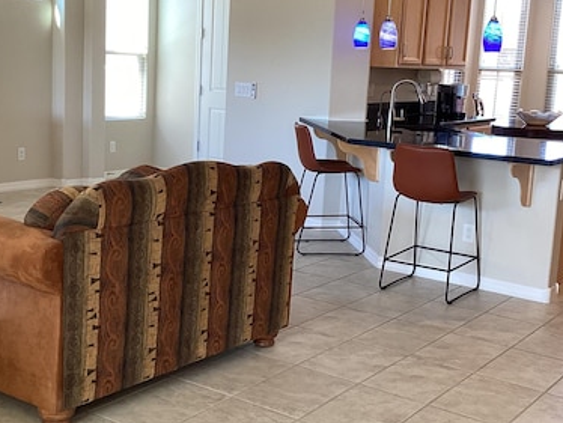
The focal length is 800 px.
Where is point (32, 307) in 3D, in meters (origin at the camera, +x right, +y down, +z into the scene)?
(-0.92, 0.36, 2.95)

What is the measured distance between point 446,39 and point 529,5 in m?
3.18

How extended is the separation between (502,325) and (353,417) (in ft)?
5.35

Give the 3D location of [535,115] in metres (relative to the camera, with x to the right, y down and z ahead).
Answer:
(2.34, -0.89, 7.48)

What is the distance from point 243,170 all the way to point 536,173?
2.31 m

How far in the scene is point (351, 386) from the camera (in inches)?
143

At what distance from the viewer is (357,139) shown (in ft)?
17.9

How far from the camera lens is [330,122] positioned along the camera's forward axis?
6600 mm

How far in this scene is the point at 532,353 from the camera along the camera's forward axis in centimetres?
418

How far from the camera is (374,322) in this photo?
453cm

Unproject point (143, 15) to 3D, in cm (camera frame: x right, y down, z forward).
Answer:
(-156, -222, 902)

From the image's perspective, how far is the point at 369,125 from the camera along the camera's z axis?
262 inches

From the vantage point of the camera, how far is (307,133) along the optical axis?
5.96m

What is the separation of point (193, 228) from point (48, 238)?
2.28 feet

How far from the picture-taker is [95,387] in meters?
3.07

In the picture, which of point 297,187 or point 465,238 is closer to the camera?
point 297,187

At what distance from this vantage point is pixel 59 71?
8.12m

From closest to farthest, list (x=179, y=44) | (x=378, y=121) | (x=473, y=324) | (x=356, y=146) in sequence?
(x=473, y=324) → (x=356, y=146) → (x=378, y=121) → (x=179, y=44)

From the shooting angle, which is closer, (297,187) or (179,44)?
(297,187)

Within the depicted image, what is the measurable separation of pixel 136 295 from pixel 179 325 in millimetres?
338

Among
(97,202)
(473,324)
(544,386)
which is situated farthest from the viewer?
(473,324)

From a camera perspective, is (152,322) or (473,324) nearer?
(152,322)

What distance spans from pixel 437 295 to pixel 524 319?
0.59 metres
